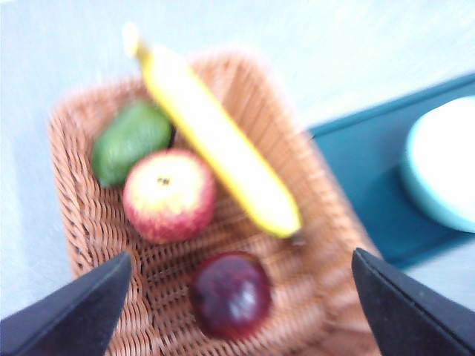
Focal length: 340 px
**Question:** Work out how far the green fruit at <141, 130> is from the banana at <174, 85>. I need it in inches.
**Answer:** 1.9 in

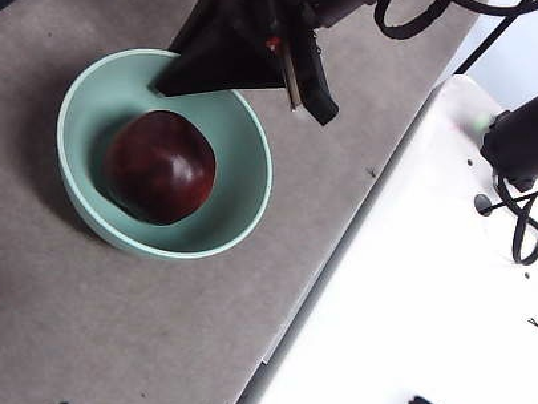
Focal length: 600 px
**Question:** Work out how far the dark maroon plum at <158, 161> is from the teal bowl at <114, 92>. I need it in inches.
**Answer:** 2.4 in

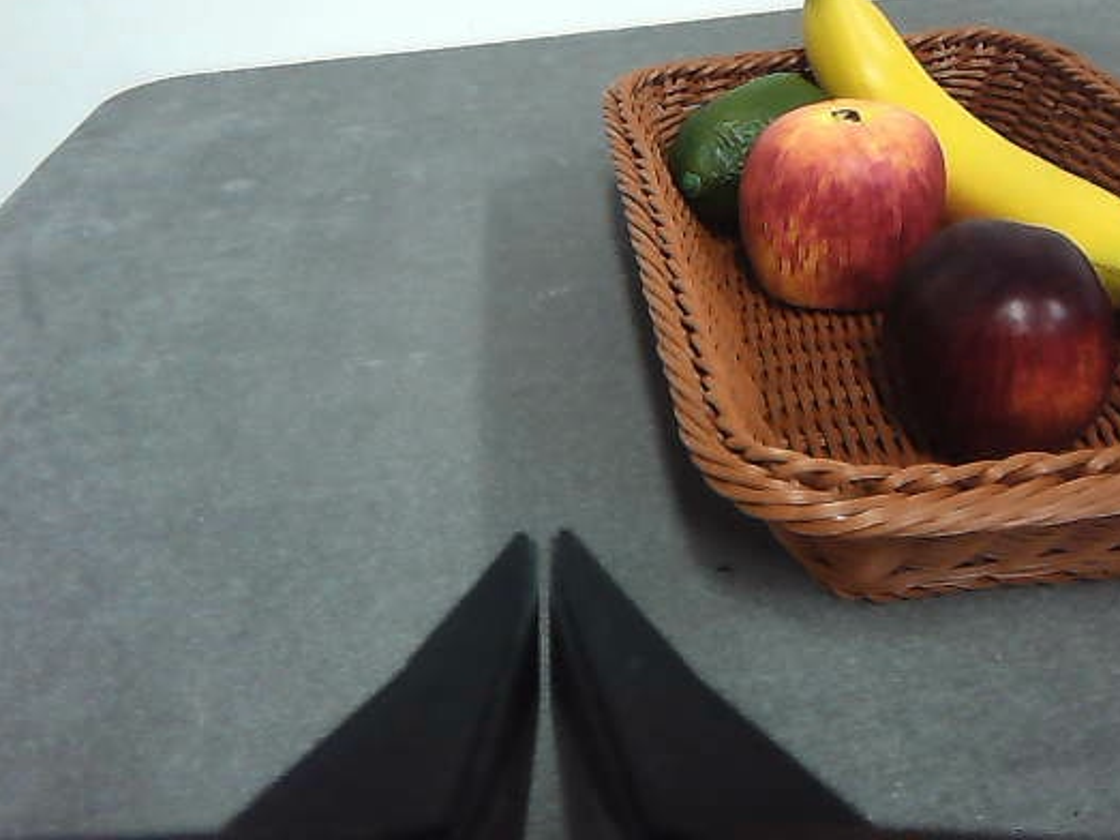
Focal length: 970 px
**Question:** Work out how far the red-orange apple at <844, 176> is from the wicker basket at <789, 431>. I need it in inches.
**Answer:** 3.4 in

